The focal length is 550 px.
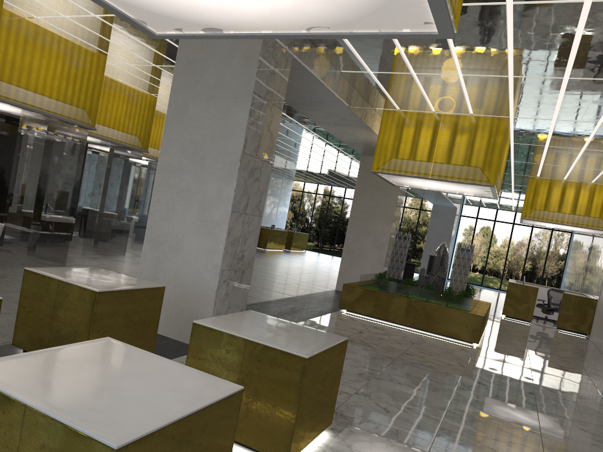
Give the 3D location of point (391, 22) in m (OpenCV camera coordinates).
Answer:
(0.71, -1.67, 4.84)

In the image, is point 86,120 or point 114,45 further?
point 86,120

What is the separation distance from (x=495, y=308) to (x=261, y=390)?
25.3m

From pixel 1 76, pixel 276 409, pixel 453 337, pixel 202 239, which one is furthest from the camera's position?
pixel 453 337

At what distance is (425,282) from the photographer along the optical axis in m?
18.1

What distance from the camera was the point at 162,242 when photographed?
31.3ft

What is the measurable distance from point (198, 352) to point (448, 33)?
3.78 metres

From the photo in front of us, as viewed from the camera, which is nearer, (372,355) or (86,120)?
(372,355)

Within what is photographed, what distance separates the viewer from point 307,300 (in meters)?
18.0

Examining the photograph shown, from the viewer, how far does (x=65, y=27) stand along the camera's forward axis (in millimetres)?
12050

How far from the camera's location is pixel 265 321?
6701mm

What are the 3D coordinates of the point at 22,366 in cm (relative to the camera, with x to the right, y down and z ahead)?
(-178, 92, 328)

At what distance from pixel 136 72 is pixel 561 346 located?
15.8 metres

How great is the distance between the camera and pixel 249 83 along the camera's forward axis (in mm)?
9157

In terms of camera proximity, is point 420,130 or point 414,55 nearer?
point 414,55

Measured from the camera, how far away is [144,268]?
9.63 m

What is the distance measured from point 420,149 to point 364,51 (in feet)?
17.3

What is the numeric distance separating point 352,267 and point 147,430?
19906mm

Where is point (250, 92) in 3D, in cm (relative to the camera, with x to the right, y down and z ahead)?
(-82, -219, 914)

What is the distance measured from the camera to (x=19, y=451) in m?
2.79

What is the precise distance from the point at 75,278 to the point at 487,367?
9786 millimetres

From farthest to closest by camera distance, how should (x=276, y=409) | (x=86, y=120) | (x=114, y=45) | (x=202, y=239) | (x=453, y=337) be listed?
1. (x=453, y=337)
2. (x=86, y=120)
3. (x=114, y=45)
4. (x=202, y=239)
5. (x=276, y=409)

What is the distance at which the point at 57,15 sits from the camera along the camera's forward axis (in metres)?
11.2
